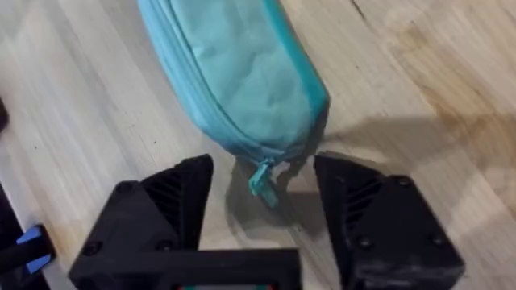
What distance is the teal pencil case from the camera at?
~164 millimetres.
